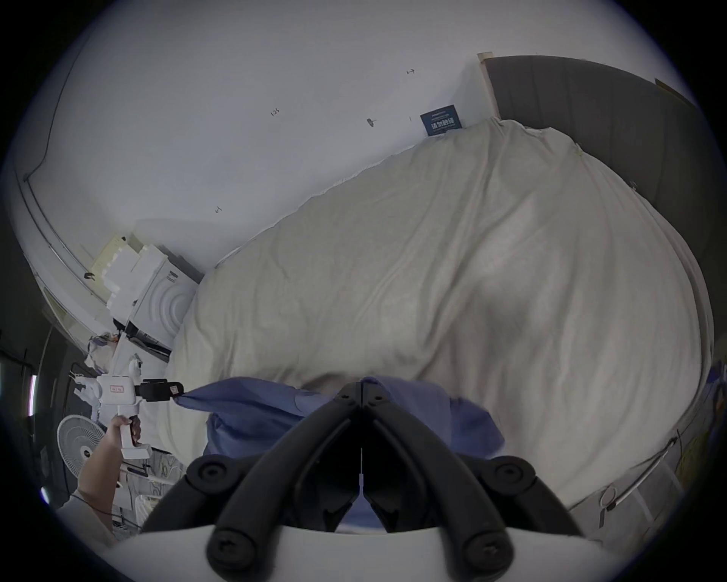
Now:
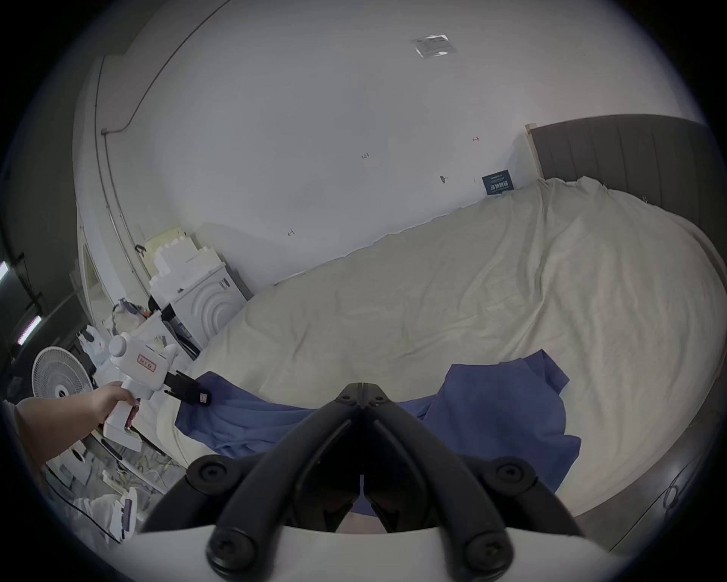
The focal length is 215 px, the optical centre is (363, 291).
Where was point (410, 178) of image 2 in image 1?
[331, 127]
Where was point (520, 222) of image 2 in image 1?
[450, 193]
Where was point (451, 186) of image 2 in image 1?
[382, 130]
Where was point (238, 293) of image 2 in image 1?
[187, 280]
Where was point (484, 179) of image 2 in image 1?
[423, 117]
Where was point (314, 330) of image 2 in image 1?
[239, 342]
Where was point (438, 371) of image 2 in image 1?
hidden
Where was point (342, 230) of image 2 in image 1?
[268, 196]
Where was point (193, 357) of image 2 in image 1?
[166, 359]
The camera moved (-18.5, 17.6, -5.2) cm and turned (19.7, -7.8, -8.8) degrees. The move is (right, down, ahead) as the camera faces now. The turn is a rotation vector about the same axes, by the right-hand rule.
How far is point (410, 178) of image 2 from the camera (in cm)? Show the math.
Same point in image 1: (331, 127)
Lens distortion: too large to triangulate
Depth ≈ 105.5 cm
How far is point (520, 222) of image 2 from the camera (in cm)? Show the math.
Same point in image 1: (450, 193)
Lens distortion: too large to triangulate
Depth ≈ 52.7 cm
